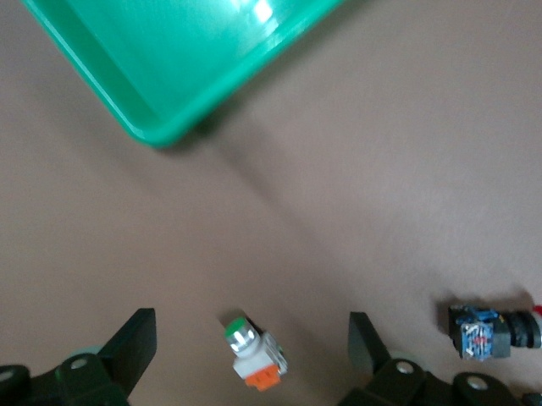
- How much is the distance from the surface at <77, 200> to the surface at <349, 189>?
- ~24.4 cm
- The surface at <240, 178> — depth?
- ~27.9 cm
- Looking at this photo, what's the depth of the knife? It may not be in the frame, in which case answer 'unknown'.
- unknown
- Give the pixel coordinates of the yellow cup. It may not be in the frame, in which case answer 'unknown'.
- unknown
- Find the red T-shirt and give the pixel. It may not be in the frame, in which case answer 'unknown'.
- unknown
